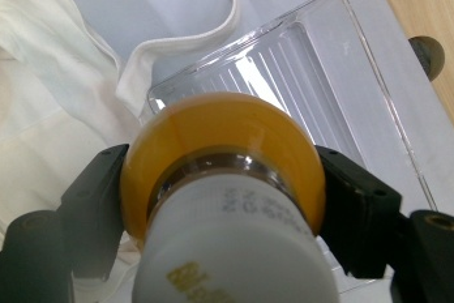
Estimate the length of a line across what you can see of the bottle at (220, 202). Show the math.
True size ≈ 6.1 cm
Opposite edges: (122, 214), (323, 191)
Size in the image = √((323 - 122)² + (214 - 191)²) = 202 px
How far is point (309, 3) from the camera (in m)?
0.267
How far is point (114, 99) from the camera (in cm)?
22.8
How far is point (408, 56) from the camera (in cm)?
27.1
